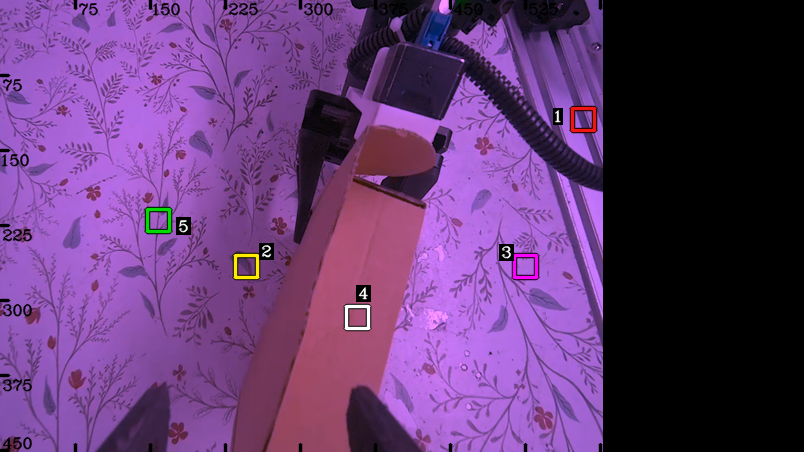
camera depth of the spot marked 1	37.8 cm
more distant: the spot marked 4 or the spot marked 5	the spot marked 5
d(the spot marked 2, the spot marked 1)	38.7 cm
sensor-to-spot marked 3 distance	32.9 cm
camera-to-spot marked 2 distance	30.5 cm
